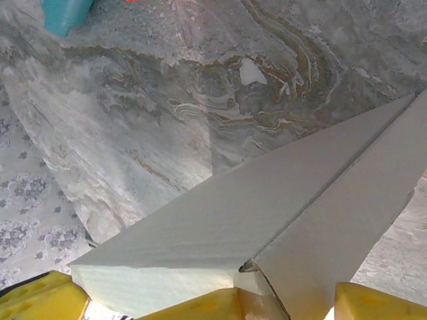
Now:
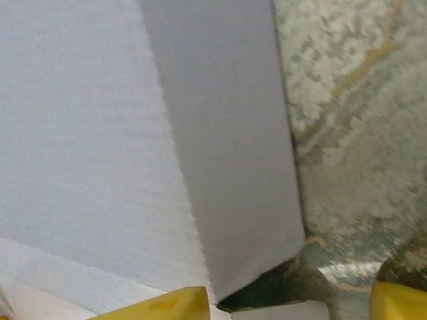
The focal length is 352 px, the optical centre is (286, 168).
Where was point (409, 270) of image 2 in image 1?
moved
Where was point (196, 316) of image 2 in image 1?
on the gripper
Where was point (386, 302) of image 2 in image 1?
on the gripper
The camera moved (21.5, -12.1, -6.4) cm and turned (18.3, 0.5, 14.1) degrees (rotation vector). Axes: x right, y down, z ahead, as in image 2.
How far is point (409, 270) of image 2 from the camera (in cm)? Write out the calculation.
In image 1: it moved, so can't triangulate
Depth by eye ~ 8.8 cm
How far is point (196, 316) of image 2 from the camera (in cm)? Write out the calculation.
In image 1: it moves with the camera, so can't triangulate
Depth by eye ~ 8.4 cm
